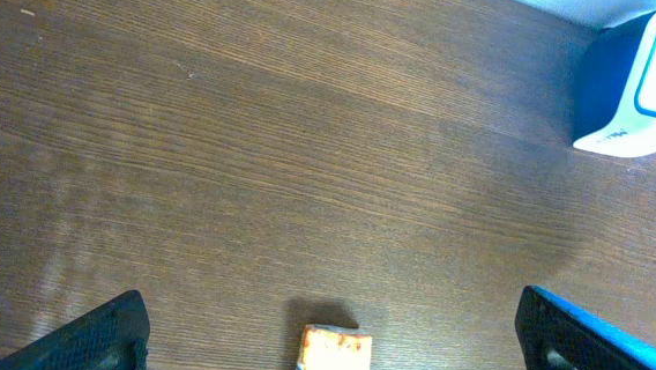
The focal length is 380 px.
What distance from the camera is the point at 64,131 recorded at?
288mm

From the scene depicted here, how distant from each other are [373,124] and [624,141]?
24.9 cm

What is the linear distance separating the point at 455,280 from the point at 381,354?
9.5cm

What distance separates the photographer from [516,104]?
37.8 cm

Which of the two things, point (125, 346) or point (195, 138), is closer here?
point (125, 346)

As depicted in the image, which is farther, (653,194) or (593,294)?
(653,194)

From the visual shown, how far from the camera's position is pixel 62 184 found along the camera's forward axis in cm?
28.5

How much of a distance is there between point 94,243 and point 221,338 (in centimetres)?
12.1

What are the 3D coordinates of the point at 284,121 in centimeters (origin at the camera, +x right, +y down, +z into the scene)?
(-3.7, -5.5, 32.6)

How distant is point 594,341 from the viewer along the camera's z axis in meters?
0.07

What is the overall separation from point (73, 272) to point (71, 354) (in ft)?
0.85

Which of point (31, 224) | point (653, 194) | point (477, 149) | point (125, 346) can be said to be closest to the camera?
point (125, 346)

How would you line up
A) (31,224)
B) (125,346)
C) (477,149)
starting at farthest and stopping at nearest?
1. (477,149)
2. (31,224)
3. (125,346)

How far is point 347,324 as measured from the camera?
1.059ft

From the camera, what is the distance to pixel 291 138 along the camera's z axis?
326 millimetres

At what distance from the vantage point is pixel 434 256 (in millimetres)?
345

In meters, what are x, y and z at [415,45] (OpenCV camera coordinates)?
(0.085, -0.135, 0.359)

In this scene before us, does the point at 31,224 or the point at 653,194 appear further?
the point at 653,194

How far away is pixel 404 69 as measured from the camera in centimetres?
35.4

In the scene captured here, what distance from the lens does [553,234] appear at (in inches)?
14.74

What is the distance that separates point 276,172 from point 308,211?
43mm

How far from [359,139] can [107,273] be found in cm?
23.0

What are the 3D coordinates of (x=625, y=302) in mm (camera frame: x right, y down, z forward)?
(313, 123, 386)
